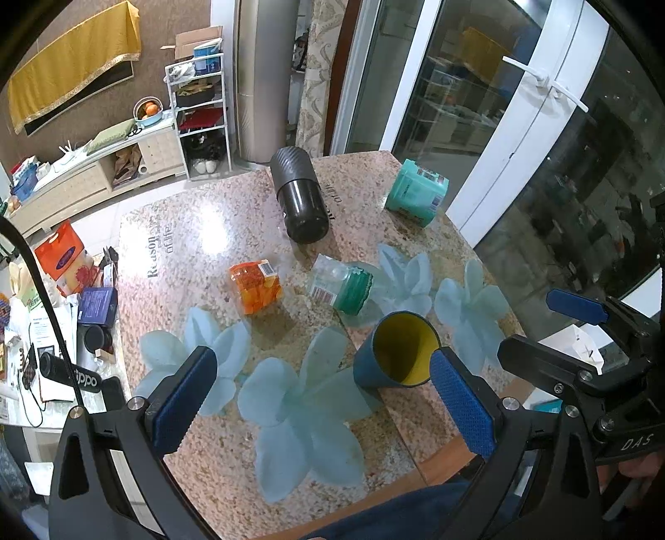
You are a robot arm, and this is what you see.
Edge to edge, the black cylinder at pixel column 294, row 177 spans 69 mm.
